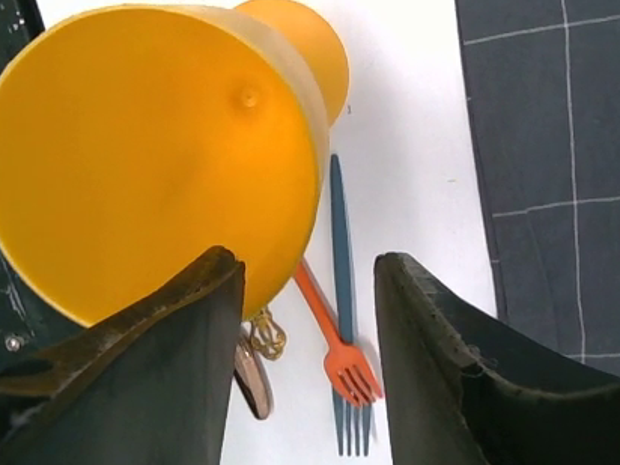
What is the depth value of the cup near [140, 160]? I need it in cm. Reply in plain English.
Along the camera's viewing axis, the cup near [140, 160] is 17.8cm out.

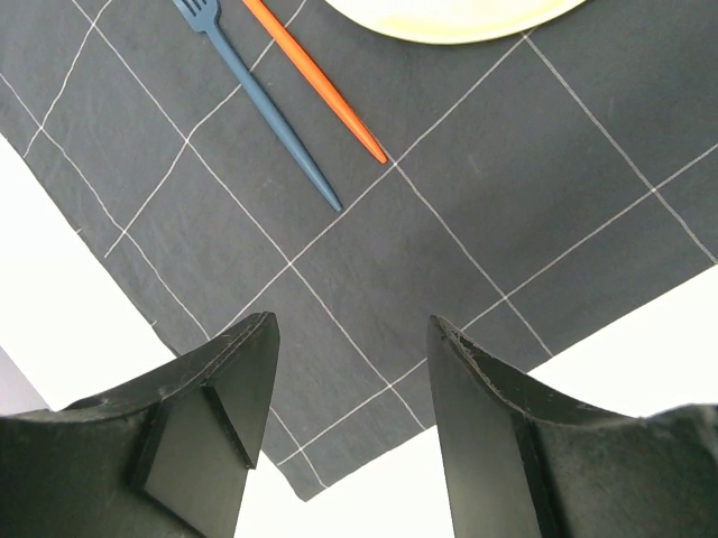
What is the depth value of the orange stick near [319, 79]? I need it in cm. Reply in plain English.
Along the camera's viewing axis, the orange stick near [319, 79] is 23.7cm out.

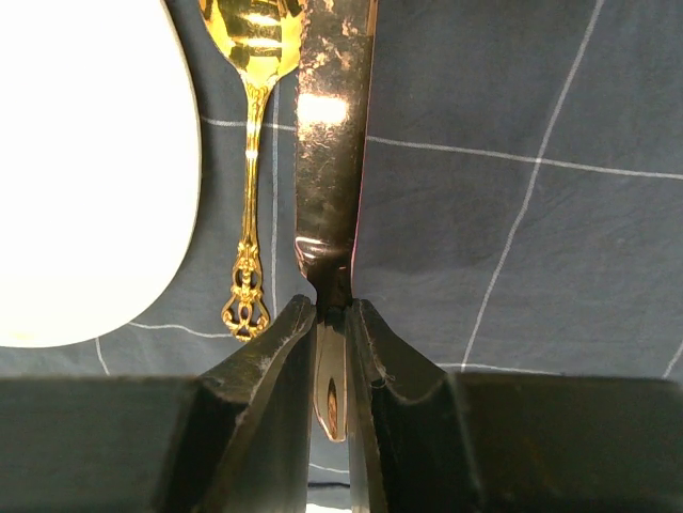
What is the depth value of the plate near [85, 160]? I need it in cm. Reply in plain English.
Along the camera's viewing axis, the plate near [85, 160] is 14.3cm out.

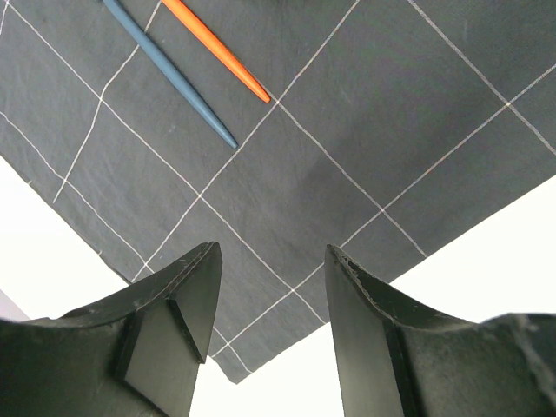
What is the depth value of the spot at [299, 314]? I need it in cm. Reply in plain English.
Along the camera's viewing axis, the spot at [299, 314] is 25.5cm out.

